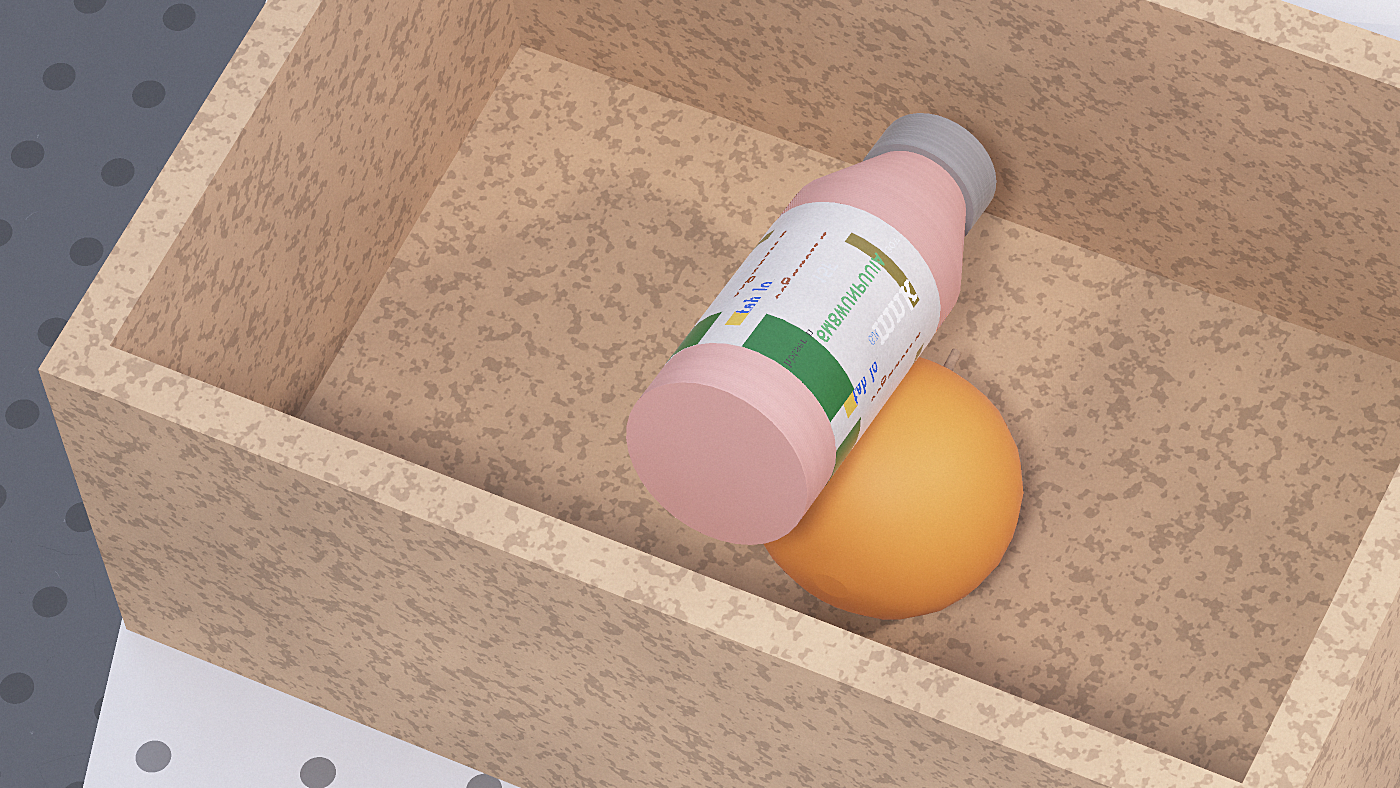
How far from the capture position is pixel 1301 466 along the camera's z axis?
1.45m

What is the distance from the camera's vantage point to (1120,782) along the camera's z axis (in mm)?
1279

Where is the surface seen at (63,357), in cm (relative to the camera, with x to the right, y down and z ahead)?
(-14.3, -0.8, 135.7)

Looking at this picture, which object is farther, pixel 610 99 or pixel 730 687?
pixel 610 99

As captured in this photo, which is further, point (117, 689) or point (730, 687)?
point (117, 689)

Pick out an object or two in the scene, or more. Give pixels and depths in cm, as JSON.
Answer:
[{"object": "bottle", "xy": [812, 335], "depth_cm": 134.8}]

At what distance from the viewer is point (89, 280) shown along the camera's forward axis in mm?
2604

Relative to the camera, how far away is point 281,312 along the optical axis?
4.746 ft

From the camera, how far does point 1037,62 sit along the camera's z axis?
1.43m

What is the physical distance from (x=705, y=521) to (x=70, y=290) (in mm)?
1275

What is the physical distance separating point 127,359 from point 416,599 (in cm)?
8.5

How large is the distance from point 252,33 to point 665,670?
0.18m

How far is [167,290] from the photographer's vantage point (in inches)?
54.23

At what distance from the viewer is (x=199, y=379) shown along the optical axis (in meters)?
1.41

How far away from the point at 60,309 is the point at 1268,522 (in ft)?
4.02

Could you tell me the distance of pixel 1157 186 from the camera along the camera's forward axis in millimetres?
1448

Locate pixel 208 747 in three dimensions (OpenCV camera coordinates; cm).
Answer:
(-11.7, 8.4, 143.9)
